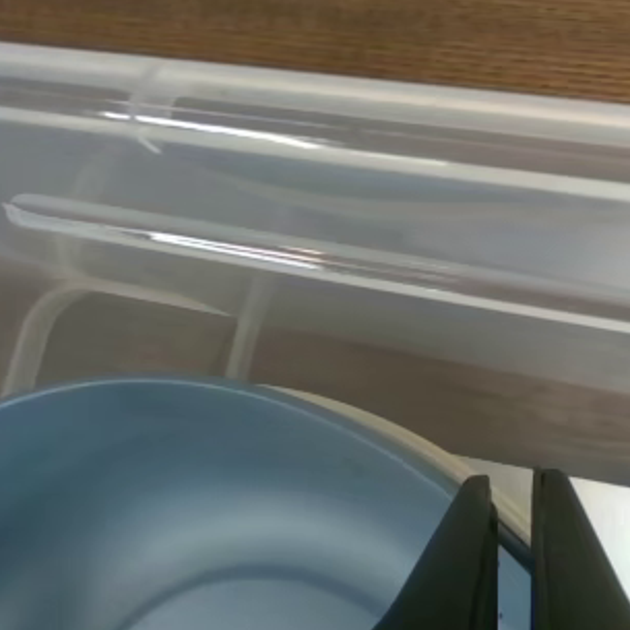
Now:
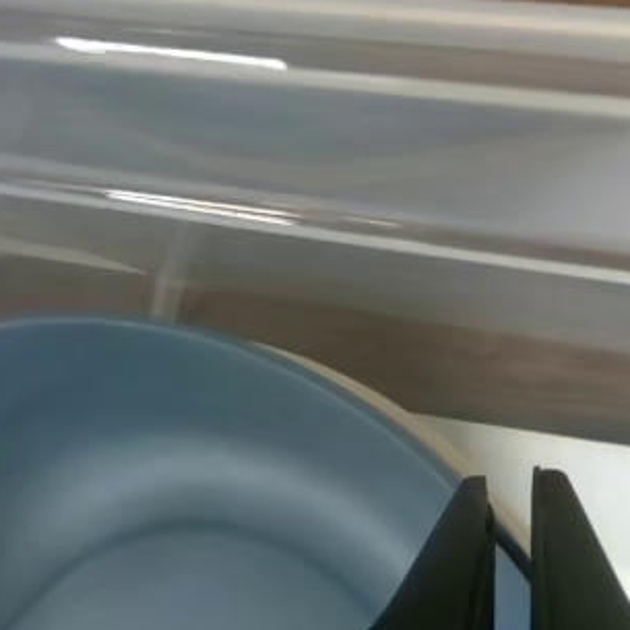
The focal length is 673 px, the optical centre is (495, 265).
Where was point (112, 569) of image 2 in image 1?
[190, 606]
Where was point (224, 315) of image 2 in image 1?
[299, 357]
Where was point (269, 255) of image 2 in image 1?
[345, 300]
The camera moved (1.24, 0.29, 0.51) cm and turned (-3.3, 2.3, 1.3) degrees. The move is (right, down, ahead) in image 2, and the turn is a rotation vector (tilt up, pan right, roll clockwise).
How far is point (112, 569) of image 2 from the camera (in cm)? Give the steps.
Match in image 1: (190, 606)
Lens distortion: small
Corrected for the turn = (190, 606) rotated by (3.3, -2.3, -1.3) degrees = (173, 571)
Parallax in x = 173 - 112 = 61 px
Pixels from centre = 173 - 495 = -322 px
Depth = (focal length * move right - pixels from centre * move ahead) / parallax = (673 * 1.24 - (-322) * 0.51) / 61 = (834.52 - (-164.22)) / 61 = 998.74 / 61 = 16.4 cm
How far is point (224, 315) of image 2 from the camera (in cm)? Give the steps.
Match in image 1: (299, 357)
Lens distortion: small
Corrected for the turn = (299, 357) rotated by (3.3, -2.3, -1.3) degrees = (272, 323)
Parallax in x = 272 - 224 = 48 px
Pixels from centre = 272 - 495 = -223 px
Depth = (focal length * move right - pixels from centre * move ahead) / parallax = (673 * 1.24 - (-223) * 0.51) / 48 = (834.52 - (-113.73)) / 48 = 948.25 / 48 = 19.8 cm
